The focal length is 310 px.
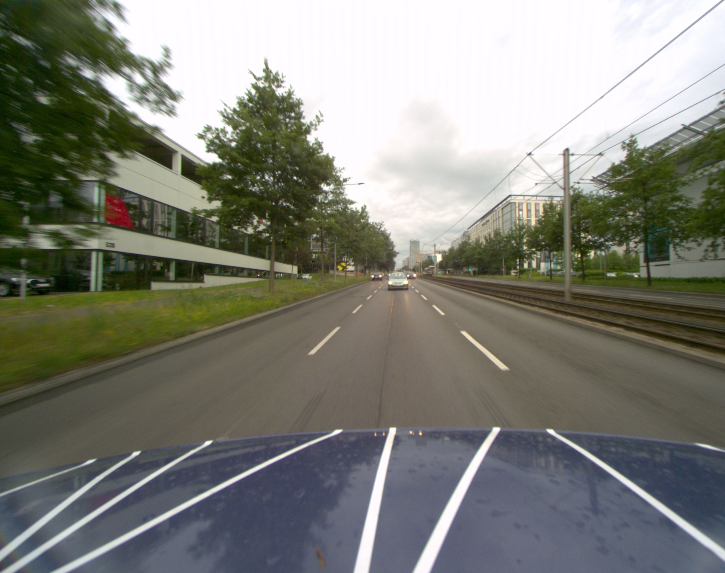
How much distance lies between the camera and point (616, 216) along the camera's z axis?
2830cm

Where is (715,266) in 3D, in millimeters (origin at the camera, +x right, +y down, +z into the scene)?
(42272, -2337, 32342)

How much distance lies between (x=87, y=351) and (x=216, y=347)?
2210 millimetres

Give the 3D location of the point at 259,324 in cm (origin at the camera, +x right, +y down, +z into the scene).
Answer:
(-350, 128, 1113)

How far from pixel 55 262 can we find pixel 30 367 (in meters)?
1.79

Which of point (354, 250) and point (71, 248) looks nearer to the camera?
point (71, 248)

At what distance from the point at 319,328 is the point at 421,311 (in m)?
4.61

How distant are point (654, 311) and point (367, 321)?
10.3 metres

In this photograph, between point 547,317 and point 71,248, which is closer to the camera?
point 71,248

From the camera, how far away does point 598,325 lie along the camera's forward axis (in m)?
7.96

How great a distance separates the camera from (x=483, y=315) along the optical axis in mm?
10504

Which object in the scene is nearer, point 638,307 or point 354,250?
point 638,307

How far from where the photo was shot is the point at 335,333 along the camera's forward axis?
8.69 meters

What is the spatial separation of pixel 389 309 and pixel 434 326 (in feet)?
15.0

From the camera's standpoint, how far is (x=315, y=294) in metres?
20.7

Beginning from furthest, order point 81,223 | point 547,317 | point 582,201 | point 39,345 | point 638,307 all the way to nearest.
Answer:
point 582,201 → point 638,307 → point 547,317 → point 39,345 → point 81,223

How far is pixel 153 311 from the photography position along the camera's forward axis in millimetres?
11418

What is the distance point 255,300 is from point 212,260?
59.2 ft

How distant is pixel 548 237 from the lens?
37.3 m

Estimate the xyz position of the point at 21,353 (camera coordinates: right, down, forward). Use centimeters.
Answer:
(-613, 120, 633)

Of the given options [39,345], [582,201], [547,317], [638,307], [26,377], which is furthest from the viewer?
[582,201]

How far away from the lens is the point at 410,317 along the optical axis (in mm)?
10860

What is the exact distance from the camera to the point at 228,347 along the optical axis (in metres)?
7.69
